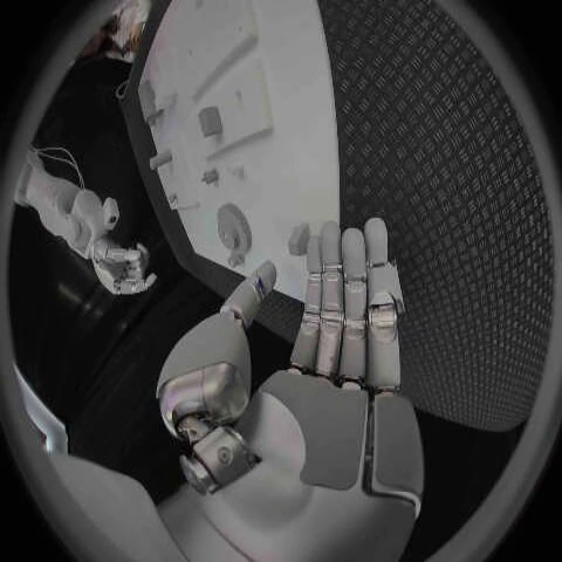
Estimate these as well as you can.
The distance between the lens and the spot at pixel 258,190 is 0.152 metres.
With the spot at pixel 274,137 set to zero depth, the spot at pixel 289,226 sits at 0.043 metres.
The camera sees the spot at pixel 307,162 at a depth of 0.110 metres.
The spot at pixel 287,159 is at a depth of 0.117 metres.
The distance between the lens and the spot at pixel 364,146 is 0.084 metres.
